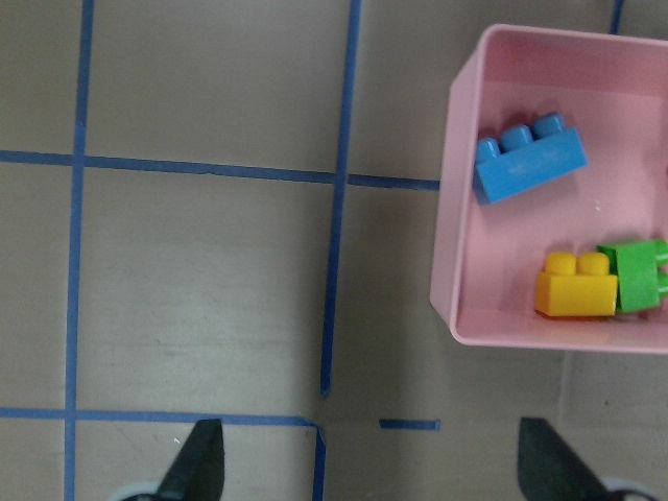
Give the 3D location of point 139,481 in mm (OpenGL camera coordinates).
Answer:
(-191, -222, -467)

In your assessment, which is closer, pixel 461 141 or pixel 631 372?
pixel 461 141

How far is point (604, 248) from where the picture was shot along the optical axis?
0.455 meters

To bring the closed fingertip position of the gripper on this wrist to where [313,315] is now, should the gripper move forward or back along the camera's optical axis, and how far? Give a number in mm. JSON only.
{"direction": "forward", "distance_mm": 302}

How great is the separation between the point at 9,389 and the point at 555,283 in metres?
0.517

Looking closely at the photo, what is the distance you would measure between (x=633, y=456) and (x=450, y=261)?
313 mm

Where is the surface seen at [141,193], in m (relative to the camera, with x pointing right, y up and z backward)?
(-0.180, 0.054, -0.445)

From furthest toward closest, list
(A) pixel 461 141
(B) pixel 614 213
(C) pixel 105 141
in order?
(B) pixel 614 213 > (C) pixel 105 141 > (A) pixel 461 141

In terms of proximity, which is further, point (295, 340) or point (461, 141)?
point (295, 340)

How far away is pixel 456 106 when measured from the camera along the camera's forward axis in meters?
0.415

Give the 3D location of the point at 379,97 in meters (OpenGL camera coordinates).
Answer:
(0.040, 0.144, -0.449)

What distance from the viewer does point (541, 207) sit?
46.3 cm

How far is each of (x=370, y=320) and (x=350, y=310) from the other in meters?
0.022

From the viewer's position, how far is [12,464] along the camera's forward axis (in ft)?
1.507

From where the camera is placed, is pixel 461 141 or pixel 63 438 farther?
pixel 63 438

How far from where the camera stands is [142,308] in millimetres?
454

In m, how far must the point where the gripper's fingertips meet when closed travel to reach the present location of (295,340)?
0.309

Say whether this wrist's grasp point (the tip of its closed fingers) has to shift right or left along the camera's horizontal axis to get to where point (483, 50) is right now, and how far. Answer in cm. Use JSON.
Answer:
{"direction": "right", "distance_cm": 9.4}

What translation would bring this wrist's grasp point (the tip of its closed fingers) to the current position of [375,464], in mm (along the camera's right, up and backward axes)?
(26, -152, -318)

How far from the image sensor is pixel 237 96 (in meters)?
0.443

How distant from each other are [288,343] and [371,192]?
164 millimetres

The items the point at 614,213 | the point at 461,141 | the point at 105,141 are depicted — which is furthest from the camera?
the point at 614,213

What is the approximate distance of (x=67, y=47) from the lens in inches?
16.99

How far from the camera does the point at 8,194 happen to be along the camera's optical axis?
43.9cm

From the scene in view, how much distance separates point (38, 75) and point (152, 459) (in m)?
0.371

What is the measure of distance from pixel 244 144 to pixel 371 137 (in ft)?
0.384

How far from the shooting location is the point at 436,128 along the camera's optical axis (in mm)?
454
